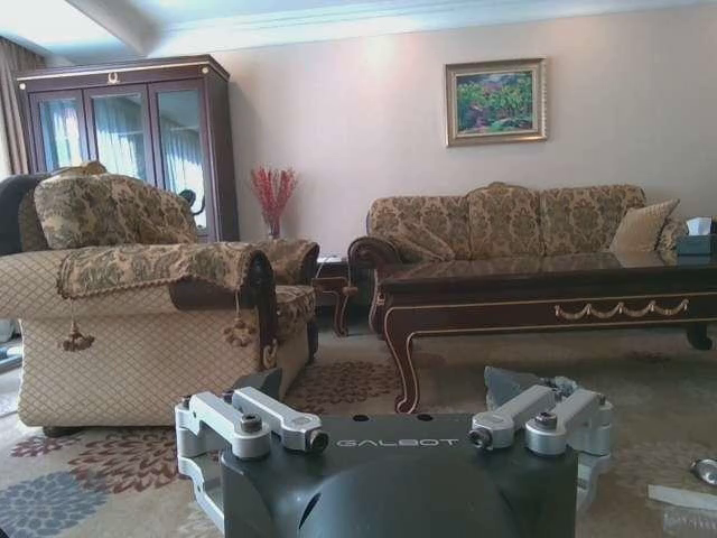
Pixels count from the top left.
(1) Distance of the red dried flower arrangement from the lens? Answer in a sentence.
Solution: Seen from the camera, the red dried flower arrangement lies at a depth of 3.621 metres.
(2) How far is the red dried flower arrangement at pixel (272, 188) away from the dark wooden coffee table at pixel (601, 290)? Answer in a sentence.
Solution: Going straight from the red dried flower arrangement at pixel (272, 188) to the dark wooden coffee table at pixel (601, 290) covers 2.716 metres.
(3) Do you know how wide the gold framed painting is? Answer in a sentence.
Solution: Side to side, the width of the gold framed painting is about 0.772 metres.
